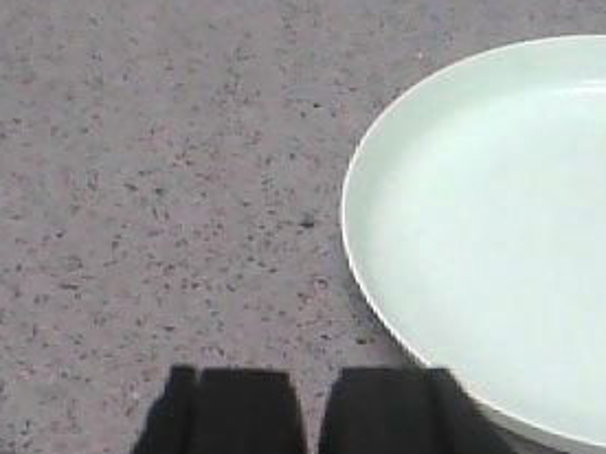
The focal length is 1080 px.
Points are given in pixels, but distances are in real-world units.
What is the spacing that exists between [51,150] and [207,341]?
0.116 meters

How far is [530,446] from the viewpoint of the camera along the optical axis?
30.0 cm

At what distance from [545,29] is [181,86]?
0.500 feet

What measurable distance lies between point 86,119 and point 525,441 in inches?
8.42

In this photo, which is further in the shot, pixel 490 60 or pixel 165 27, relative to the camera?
pixel 165 27

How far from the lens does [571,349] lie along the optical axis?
0.322m

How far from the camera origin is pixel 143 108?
42.3 cm

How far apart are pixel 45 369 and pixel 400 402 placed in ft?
0.777

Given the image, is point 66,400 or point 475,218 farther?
point 475,218

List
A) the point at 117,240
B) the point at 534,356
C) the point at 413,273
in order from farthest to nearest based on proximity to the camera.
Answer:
the point at 117,240
the point at 413,273
the point at 534,356

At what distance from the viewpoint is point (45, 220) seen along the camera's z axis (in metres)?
0.379

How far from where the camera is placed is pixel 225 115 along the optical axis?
16.44 inches

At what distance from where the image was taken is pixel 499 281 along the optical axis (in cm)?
34.4

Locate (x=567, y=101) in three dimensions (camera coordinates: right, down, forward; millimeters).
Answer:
(99, -47, 404)

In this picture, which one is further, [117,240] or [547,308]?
[117,240]

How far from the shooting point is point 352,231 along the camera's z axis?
1.104ft

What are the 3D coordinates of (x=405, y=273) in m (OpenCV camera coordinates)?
(0.032, 0.015, 0.342)

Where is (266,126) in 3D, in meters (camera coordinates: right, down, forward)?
(-0.014, -0.038, 0.411)

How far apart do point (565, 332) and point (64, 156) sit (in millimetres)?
194

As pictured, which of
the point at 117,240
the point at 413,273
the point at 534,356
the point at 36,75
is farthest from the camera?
the point at 36,75

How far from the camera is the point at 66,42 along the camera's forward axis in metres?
0.459

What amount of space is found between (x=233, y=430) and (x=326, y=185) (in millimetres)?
281

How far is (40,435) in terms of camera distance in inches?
12.38
